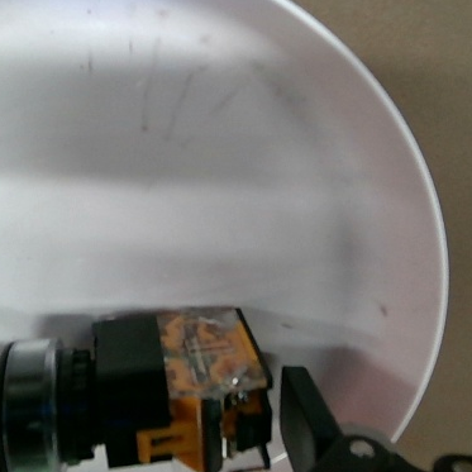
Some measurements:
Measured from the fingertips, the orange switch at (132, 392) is 4.7 centimeters away.
